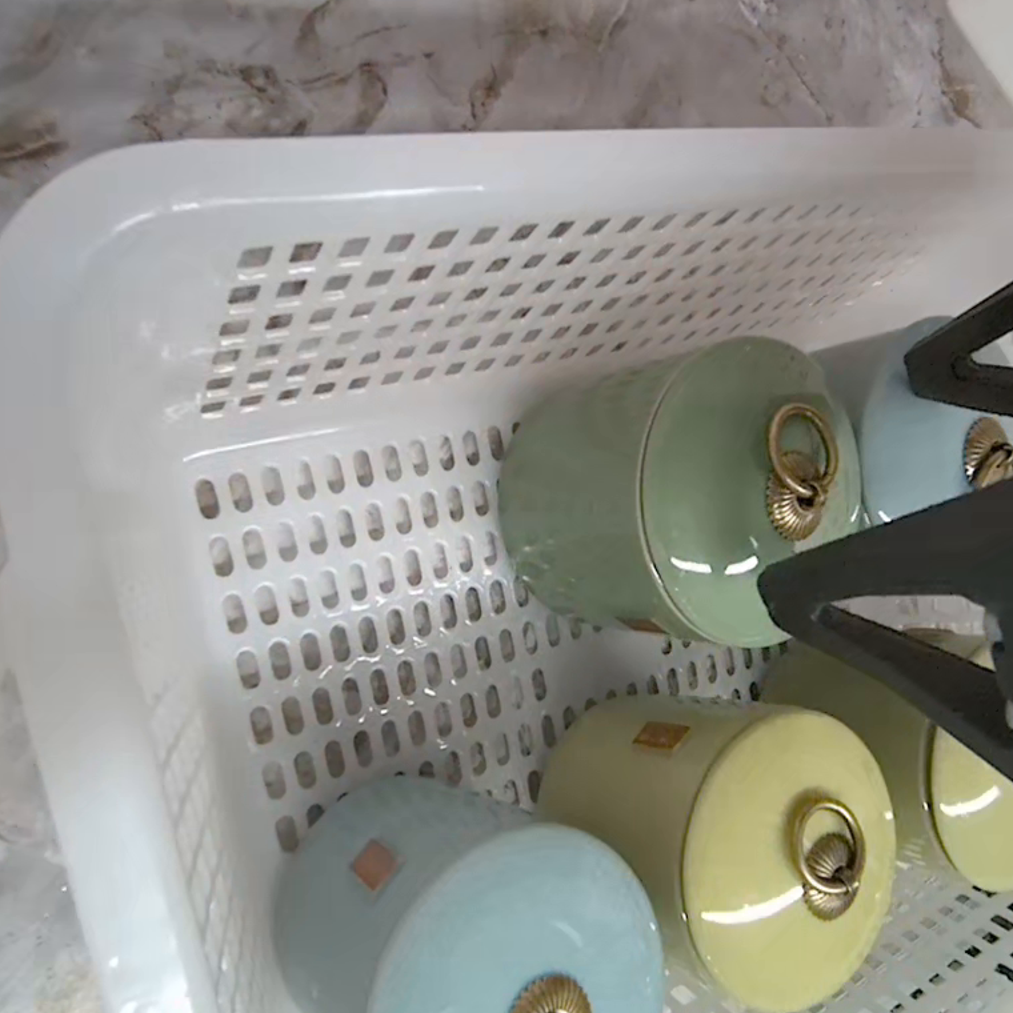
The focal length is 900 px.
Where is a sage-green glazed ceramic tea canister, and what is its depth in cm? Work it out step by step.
Location: (683, 469)
Edges: (642, 366), (727, 644)
Span in the image = √((727 − 642)² + (644 − 366)²) = 291 px
Physical span ≈ 7.4 cm
Depth = focal length × physical span / span in the image = 900 × 7.4 / 291 = 22.9 cm
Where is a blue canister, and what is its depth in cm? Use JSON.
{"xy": [469, 936], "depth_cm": 19.5}
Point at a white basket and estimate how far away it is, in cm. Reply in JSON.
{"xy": [273, 329], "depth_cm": 19.6}
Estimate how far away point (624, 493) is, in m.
0.234
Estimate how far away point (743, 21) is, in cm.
35.7
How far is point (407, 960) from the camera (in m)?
0.193
